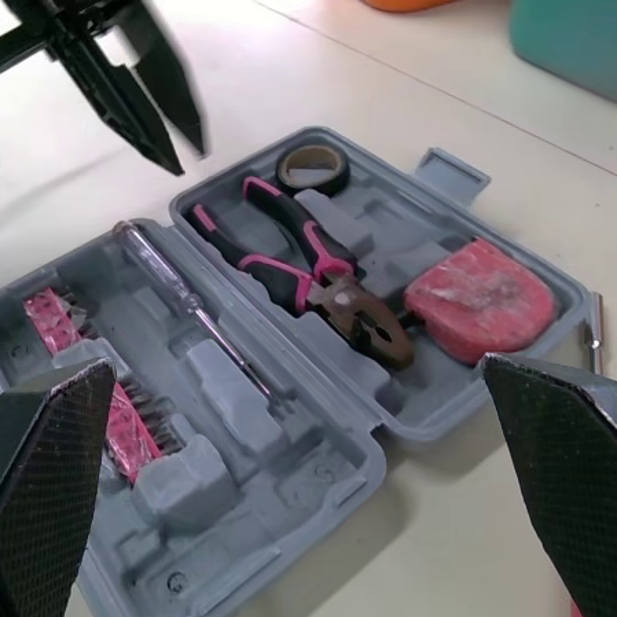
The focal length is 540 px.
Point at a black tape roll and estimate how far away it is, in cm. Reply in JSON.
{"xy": [316, 168], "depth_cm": 33.1}
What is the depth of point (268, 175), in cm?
33.0
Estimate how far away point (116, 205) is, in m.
0.342
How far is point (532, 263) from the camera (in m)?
0.252
